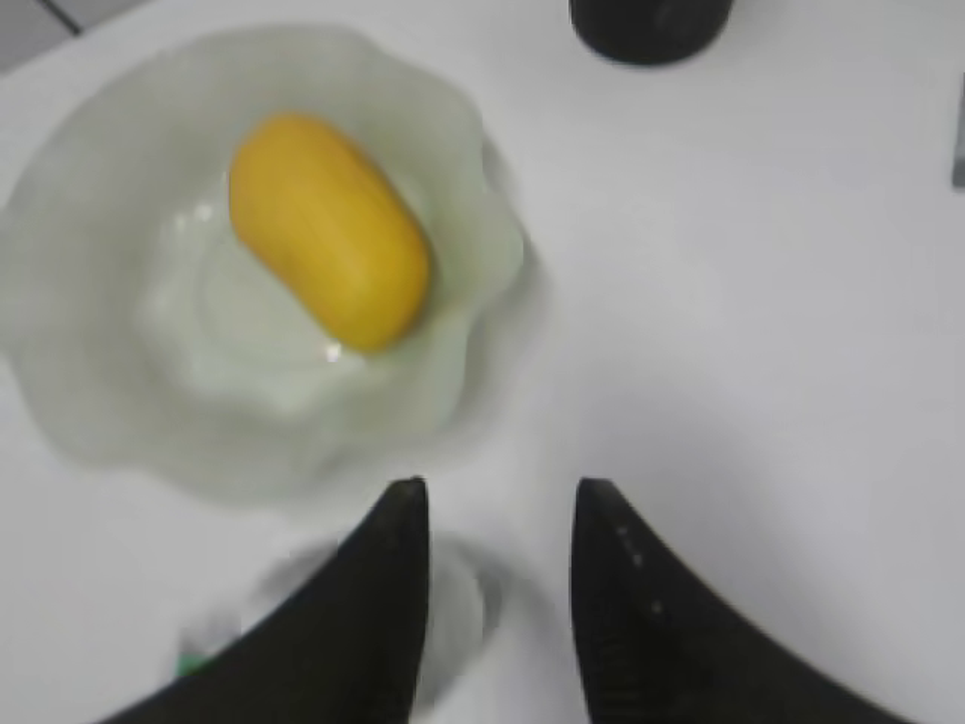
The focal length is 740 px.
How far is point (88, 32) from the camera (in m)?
0.395
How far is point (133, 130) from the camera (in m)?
0.324
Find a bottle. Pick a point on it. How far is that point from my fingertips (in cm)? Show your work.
Where the fingertips would meet: at (496, 530), depth ~ 12.0 cm
Bottle: at (631, 30), depth ~ 33.9 cm
Ahead = object depth - fingertip depth = 33.9 - 12.0 = 21.9 cm
Right of the fingertips ~ 6.5 cm
Down from the fingertips ~ -17.0 cm
Straight-line distance = sqrt(ahead**2 + right**2 + down**2) = sqrt(21.9**2 + 6.5**2 + (-17.0)**2) = 28.5 cm
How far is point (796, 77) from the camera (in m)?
0.341
